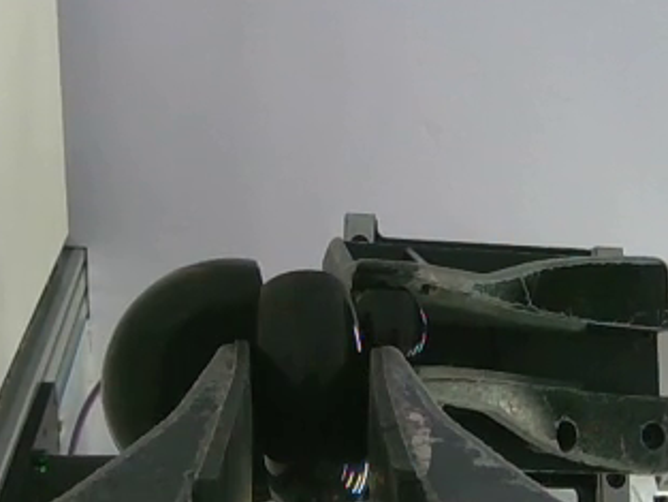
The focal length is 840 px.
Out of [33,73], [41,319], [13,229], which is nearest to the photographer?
[13,229]

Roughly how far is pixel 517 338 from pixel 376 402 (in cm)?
11.0

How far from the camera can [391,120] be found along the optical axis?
792 millimetres

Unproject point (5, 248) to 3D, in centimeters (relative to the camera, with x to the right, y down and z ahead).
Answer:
(-20.7, -0.1, 52.0)

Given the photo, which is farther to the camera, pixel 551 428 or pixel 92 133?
pixel 92 133

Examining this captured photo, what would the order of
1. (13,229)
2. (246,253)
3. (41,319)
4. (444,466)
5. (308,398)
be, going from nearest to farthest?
(444,466) < (308,398) < (13,229) < (41,319) < (246,253)

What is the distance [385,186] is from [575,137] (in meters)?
0.194

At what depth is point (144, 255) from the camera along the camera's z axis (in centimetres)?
81.9

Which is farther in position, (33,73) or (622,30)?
(622,30)

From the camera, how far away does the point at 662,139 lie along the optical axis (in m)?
0.834

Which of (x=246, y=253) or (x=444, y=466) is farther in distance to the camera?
(x=246, y=253)

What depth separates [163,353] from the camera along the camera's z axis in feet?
0.521

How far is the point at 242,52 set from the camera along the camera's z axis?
74.7 cm

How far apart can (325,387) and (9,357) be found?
0.448 metres

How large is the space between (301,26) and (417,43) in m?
0.107

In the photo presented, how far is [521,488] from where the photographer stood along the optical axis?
86 mm

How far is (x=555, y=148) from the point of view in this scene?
0.825m

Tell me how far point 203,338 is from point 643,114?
2.475 ft

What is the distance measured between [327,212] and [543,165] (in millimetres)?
220

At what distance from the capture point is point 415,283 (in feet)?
0.573

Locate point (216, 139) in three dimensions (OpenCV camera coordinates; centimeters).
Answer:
(-11.0, -10.4, 77.8)

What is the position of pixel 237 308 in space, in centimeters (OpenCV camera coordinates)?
(-1.8, 1.1, 16.0)

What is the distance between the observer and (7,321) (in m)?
0.532
